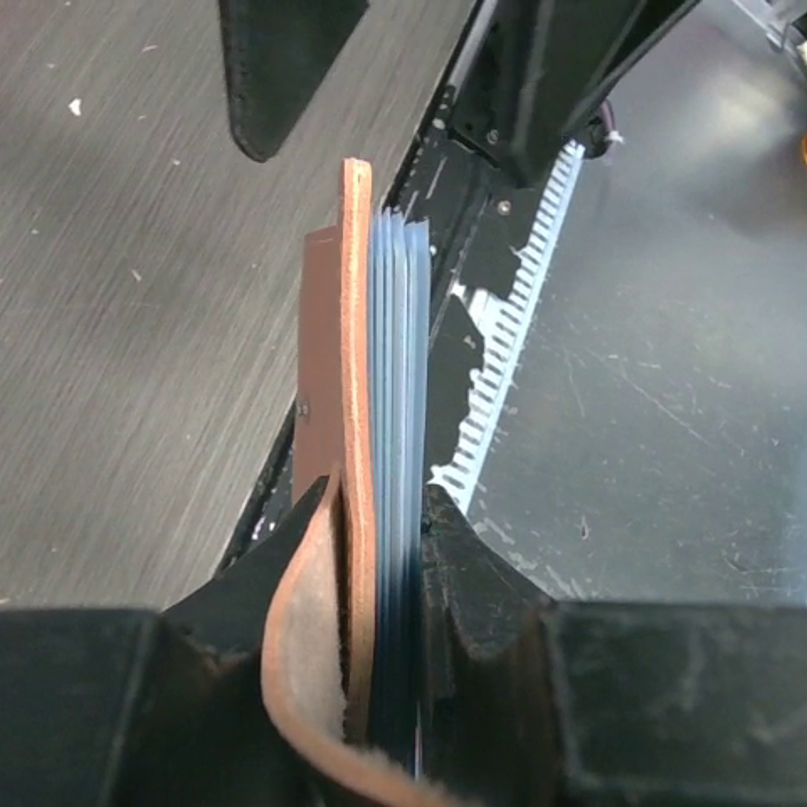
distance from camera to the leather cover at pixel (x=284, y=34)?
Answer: Roughly 195 millimetres
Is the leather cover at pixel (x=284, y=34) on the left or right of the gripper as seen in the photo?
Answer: Left
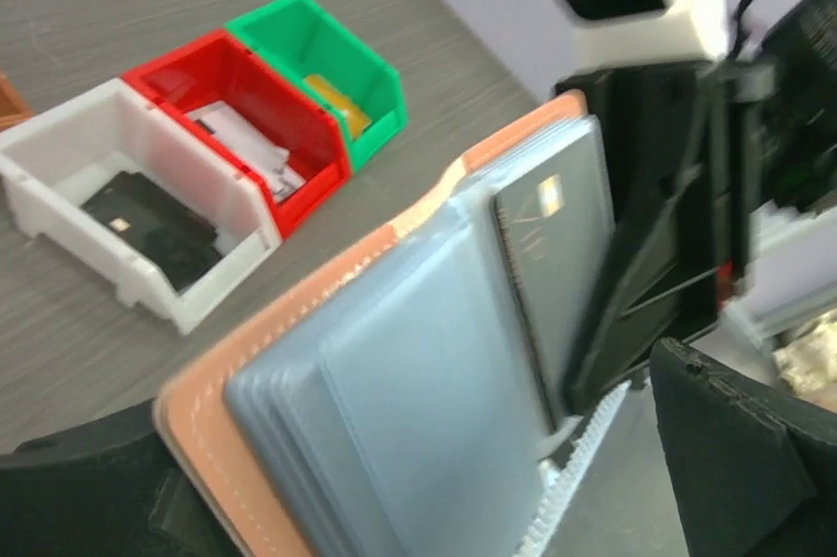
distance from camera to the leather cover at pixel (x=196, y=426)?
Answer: Roughly 87 millimetres
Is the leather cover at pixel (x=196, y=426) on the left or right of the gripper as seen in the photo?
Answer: Left
